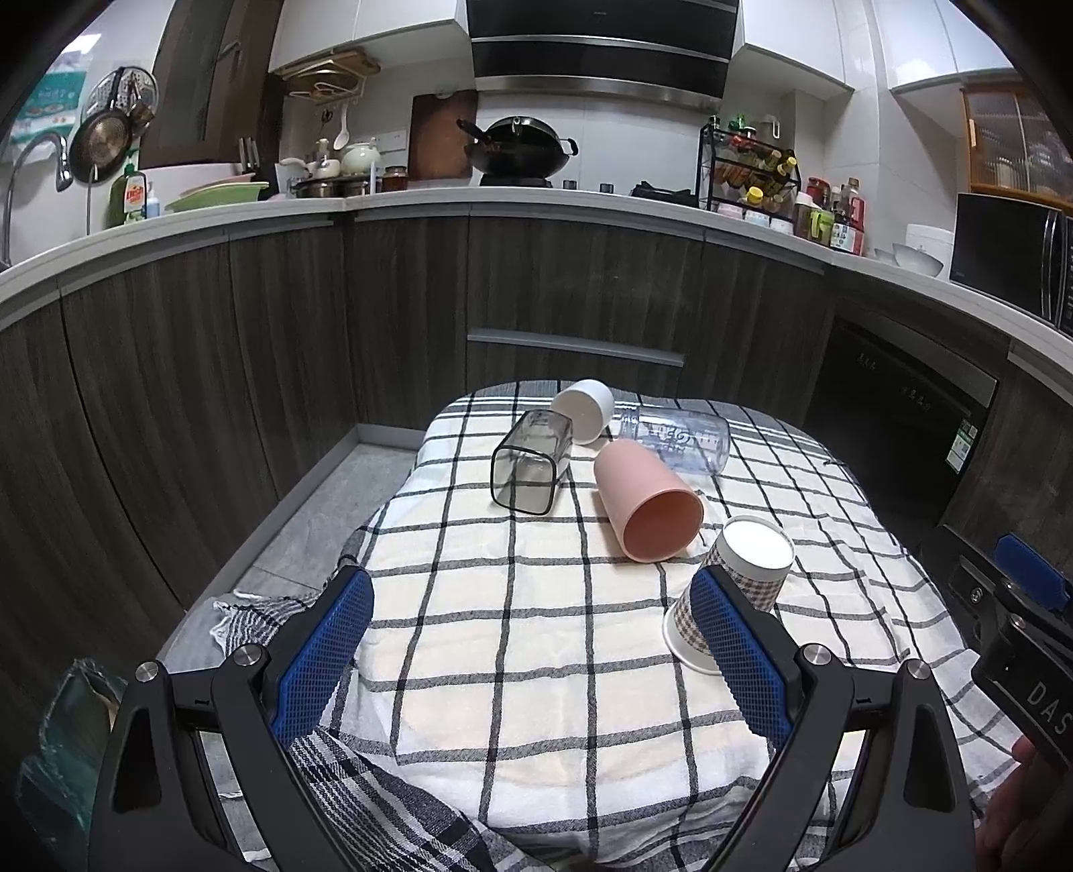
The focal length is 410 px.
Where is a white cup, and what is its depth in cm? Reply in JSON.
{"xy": [585, 410], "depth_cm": 46.7}
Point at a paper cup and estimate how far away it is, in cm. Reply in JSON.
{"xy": [760, 573], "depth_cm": 19.9}
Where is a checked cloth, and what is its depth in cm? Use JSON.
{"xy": [537, 604], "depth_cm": 28.5}
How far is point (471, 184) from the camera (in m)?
1.316
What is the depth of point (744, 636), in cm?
7.6
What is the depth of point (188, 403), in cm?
57.5
